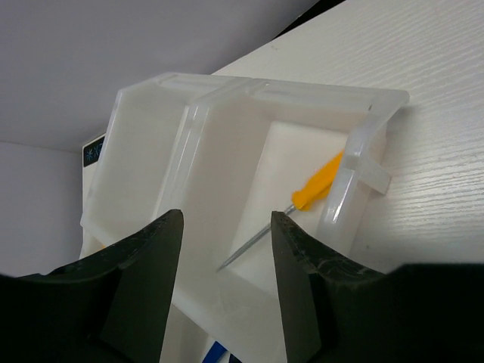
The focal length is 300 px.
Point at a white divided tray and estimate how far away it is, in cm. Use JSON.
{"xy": [221, 149], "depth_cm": 23.4}
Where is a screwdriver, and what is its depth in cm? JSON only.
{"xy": [316, 188], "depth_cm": 22.0}
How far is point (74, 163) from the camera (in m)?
0.515
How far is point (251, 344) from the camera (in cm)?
17.2
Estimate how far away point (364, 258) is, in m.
0.209
